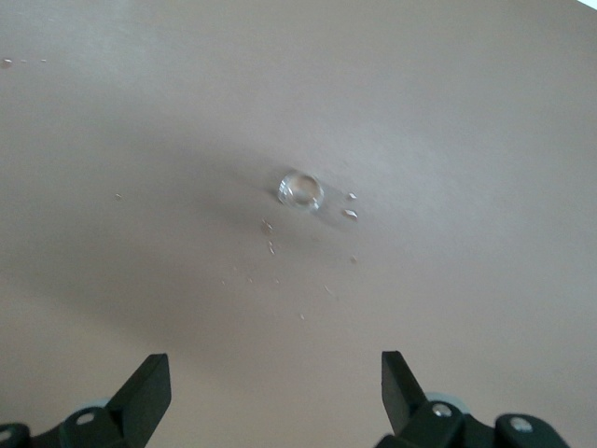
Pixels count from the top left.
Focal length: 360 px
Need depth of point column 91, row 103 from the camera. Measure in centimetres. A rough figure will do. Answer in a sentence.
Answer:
The depth is 49 cm.
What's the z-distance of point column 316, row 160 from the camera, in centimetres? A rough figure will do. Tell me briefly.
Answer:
Looks like 48 cm.
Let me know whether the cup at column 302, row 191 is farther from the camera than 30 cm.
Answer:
yes
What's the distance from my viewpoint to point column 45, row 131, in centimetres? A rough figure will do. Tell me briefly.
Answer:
Somewhere near 50 cm.
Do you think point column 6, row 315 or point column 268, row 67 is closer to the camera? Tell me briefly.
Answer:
Point column 268, row 67, it seems.
